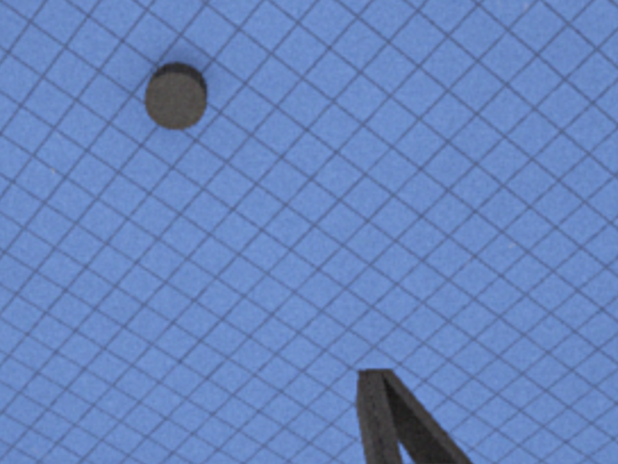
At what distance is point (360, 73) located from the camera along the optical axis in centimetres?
31.6

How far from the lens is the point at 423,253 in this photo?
1.177 feet

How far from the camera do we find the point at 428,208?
0.348 metres

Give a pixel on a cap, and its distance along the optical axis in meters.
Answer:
(176, 96), 0.304 meters

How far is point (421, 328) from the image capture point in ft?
1.243

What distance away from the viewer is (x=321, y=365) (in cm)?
38.6
